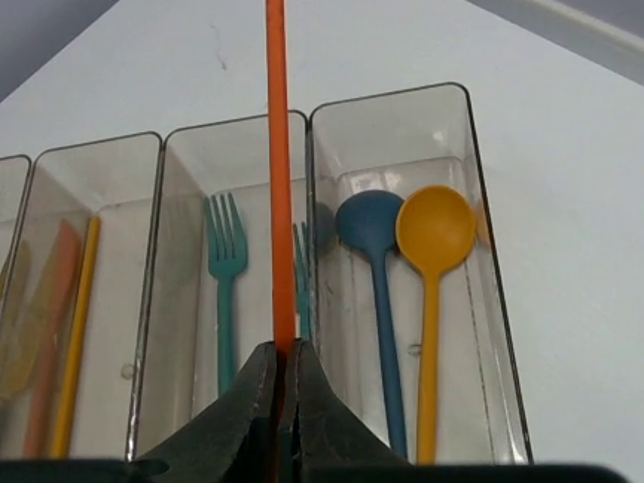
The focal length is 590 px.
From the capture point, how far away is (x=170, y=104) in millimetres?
407

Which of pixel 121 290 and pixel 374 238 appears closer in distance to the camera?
pixel 374 238

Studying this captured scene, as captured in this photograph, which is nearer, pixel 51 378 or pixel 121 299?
pixel 51 378

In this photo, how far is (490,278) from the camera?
0.264 m

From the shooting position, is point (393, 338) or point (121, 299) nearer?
point (393, 338)

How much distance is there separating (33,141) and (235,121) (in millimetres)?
197

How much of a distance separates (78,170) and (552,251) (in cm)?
26.6

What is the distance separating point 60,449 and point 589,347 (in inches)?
10.65

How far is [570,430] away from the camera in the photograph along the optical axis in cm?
26.0

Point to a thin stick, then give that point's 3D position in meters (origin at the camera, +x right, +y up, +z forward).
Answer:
[82,320], at (-0.139, -0.046, 0.335)

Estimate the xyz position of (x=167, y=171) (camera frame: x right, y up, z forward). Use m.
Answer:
(-0.080, 0.036, 0.303)

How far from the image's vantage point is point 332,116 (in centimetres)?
30.4

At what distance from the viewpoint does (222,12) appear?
1.440 ft

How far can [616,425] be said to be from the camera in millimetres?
257

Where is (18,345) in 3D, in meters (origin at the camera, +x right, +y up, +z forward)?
(-0.152, -0.052, 0.287)

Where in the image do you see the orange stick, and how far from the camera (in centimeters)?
[272,141], 14.2 centimeters

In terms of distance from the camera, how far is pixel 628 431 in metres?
0.255

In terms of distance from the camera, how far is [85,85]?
43.4 centimetres

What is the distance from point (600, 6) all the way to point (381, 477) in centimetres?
40.5
